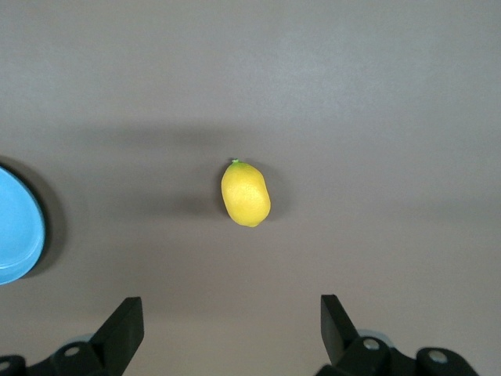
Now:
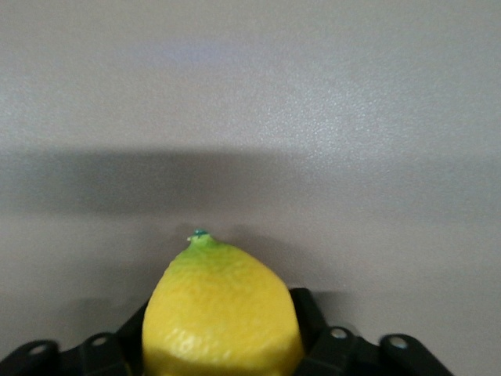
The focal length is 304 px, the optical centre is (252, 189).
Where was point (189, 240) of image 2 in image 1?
[232, 161]
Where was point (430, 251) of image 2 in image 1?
[314, 165]
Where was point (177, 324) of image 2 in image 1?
[233, 179]
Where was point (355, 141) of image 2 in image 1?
[287, 128]
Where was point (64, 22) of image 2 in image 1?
[191, 90]
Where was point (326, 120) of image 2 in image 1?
[277, 121]
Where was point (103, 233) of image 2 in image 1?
[203, 159]
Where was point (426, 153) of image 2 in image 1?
[311, 131]
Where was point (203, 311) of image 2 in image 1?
[239, 176]
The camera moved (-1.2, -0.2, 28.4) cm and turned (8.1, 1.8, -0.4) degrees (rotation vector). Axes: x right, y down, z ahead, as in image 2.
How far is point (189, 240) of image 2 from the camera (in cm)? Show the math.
Same point in image 1: (232, 161)
Lens distortion: small
With the camera's turn undone = (232, 161) rotated by (-8.1, -1.8, 0.4) degrees = (222, 204)
Shift in y = 204 - 240 = -36 px
Pixels from centre = 204 - 189 = 15 px
Depth = (focal length * move down - pixels from centre * move ahead) / shift = (304 * (-0.2) - 15 * 28.4) / (-36) = (-60.8 - 426) / (-36) = -486.8 / (-36) = 13.5 cm
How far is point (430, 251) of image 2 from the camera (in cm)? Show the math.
Same point in image 1: (314, 165)
Lens distortion: small
With the camera's turn undone = (314, 165) rotated by (-8.1, -1.8, 0.4) degrees = (304, 208)
Shift in x = 304 - 430 = -126 px
Pixels from centre = 304 - 252 = 52 px
Depth = (focal length * move right - pixels from centre * move ahead) / shift = (304 * (-1.2) - 52 * 28.4) / (-126) = (-364.8 - 1476.8) / (-126) = -1841.6 / (-126) = 14.6 cm
